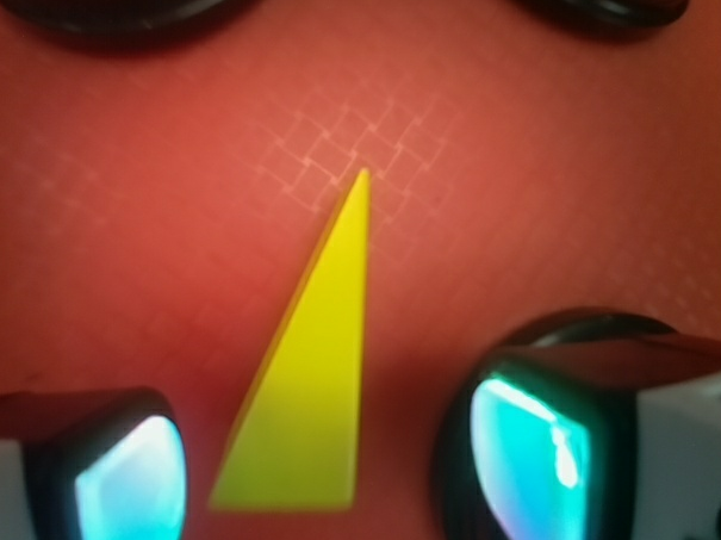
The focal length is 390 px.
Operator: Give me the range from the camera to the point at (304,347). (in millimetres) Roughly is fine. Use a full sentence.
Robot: The point at (304,347) has a depth from the camera of 66 mm.
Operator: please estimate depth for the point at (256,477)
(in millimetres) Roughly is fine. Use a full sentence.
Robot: Measured from the camera, the point at (256,477) is 66 mm away.
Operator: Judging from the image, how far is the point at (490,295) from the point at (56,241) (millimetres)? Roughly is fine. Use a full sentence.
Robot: The distance separating the point at (490,295) and the point at (56,241) is roughly 107 mm.
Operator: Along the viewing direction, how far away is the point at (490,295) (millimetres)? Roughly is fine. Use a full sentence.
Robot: From the lens, the point at (490,295) is about 102 mm away.
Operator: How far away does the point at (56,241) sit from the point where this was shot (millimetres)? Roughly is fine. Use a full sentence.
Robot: Along the camera's viewing axis, the point at (56,241) is 85 mm out.
